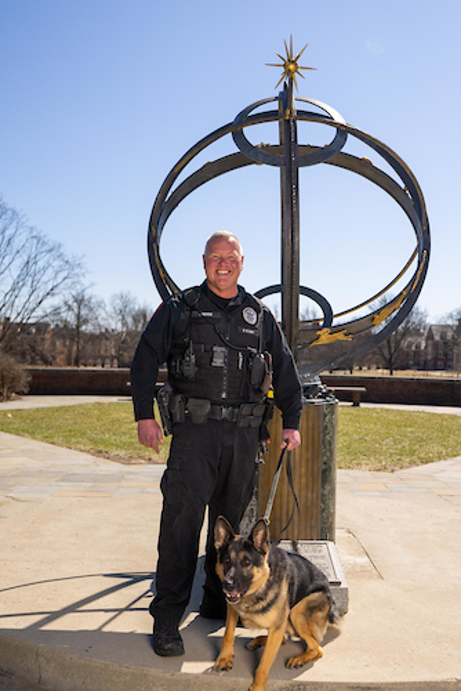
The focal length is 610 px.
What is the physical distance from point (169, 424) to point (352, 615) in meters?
1.59

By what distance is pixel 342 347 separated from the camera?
4632mm

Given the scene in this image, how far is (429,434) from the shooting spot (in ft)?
46.2

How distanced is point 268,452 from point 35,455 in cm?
691

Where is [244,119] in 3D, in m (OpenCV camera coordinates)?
(0.11, -1.67, 4.50)

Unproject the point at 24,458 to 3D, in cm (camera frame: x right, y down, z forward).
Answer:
(-332, 181, 970)

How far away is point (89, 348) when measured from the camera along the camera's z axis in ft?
235

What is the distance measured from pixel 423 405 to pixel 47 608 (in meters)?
21.0

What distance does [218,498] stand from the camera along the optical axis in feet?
11.5

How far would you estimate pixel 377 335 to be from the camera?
14.8 ft

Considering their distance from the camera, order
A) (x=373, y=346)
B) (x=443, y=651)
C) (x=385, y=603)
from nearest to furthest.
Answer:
(x=443, y=651) → (x=385, y=603) → (x=373, y=346)

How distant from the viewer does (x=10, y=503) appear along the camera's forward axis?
21.5 ft

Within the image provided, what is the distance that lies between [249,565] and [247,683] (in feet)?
1.98

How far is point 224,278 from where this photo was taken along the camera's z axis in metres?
3.40

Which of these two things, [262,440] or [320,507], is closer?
[262,440]

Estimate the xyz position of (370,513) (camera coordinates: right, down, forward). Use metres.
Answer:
(1.42, 1.70, 6.19)

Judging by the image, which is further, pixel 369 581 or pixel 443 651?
pixel 369 581

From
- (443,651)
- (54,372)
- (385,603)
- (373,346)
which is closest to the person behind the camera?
(443,651)

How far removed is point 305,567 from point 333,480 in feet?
3.68

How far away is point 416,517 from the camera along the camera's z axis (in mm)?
6031

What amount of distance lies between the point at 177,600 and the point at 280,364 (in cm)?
143

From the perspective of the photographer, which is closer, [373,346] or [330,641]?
[330,641]

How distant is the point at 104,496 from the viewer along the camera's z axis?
6.75 meters
